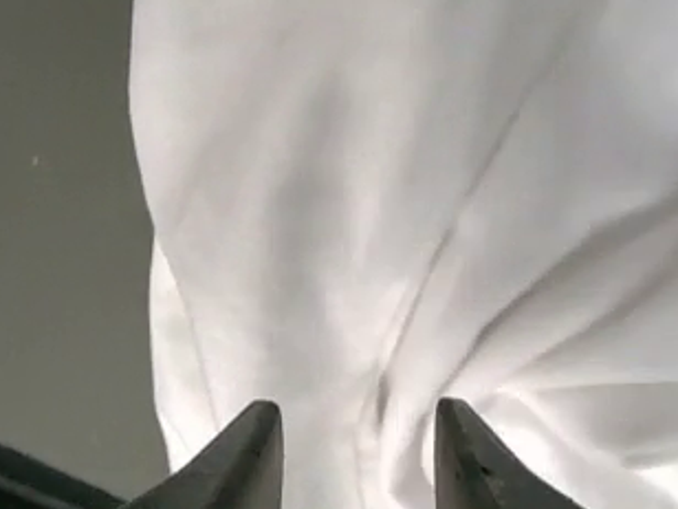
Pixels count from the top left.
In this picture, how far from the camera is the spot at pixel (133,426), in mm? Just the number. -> 253
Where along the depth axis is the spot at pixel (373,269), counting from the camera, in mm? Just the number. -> 195
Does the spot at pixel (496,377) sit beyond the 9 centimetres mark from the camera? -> yes
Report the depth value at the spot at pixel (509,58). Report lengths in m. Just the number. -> 0.163
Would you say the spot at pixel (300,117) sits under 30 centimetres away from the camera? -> yes
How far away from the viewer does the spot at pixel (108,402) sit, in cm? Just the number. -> 25.1
